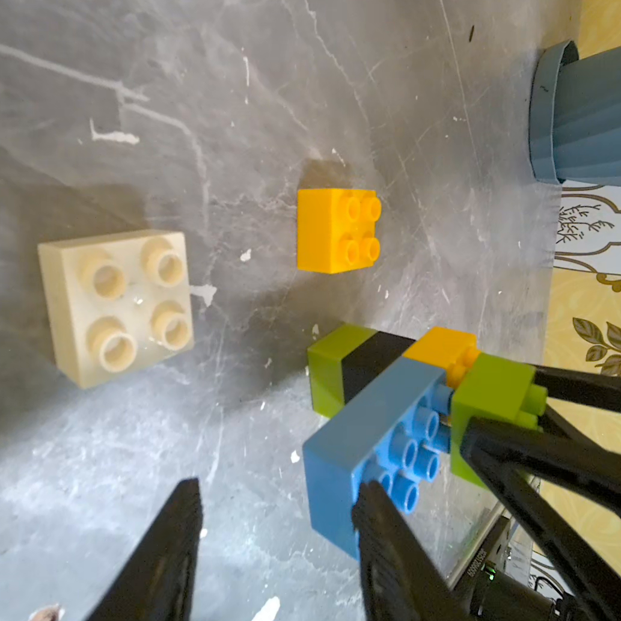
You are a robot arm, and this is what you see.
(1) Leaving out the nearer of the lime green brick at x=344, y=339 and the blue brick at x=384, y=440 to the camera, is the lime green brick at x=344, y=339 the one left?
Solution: yes
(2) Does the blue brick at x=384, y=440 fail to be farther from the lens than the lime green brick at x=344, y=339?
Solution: yes
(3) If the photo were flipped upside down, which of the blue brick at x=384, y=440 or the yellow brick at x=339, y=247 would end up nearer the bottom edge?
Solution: the yellow brick
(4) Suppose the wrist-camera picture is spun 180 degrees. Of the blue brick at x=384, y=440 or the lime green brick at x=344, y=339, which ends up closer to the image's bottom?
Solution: the lime green brick
